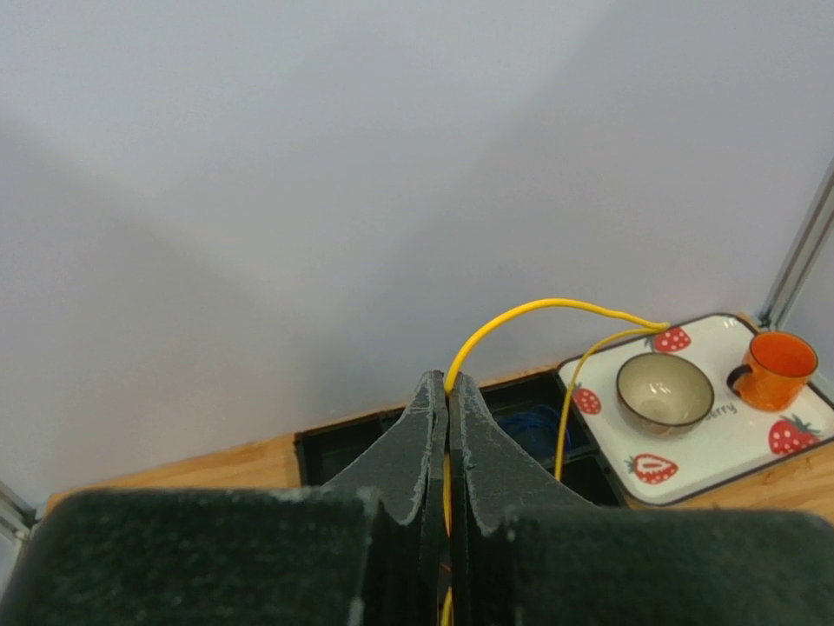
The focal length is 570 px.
[request] A card covers exactly one half of the image, left or right. Which half must it be if the white strawberry-print tray at (743, 440) is showing?
[reply] Left
[request] To keep the glossy beige bowl at (665, 389) in the shot while discarding one half, left or right, which half goes?
[reply] Left
